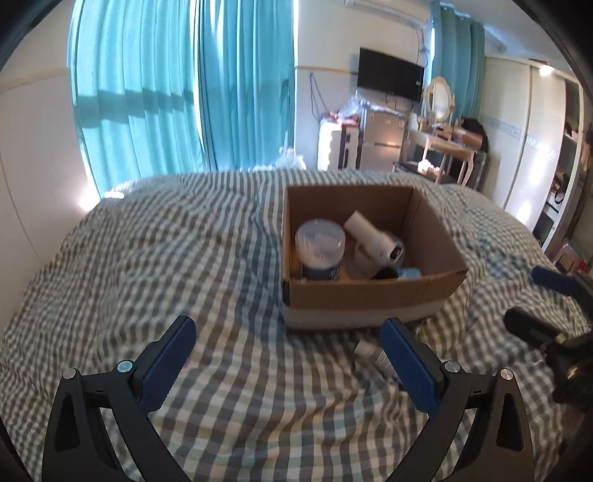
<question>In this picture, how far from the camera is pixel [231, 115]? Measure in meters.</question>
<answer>1.897 m</answer>
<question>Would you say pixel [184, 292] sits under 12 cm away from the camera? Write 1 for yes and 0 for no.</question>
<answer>0</answer>
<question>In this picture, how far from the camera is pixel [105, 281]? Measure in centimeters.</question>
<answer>28.9 cm</answer>
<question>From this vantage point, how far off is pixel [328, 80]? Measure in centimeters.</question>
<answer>165.4 cm</answer>
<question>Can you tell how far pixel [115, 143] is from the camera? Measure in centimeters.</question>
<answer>75.5 cm</answer>
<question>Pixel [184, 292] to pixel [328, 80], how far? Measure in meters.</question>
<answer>2.247 m</answer>
